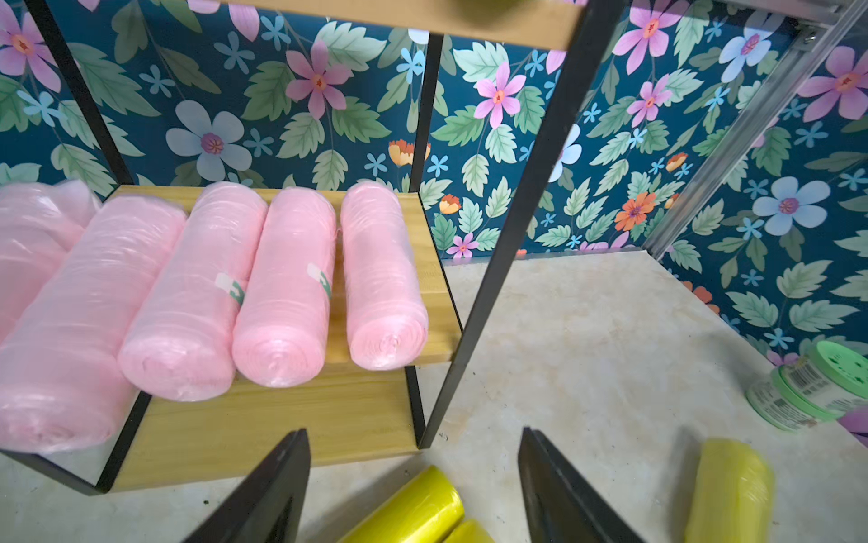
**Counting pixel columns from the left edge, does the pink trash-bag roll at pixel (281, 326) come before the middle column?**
yes

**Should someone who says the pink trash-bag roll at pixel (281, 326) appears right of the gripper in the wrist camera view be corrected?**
yes

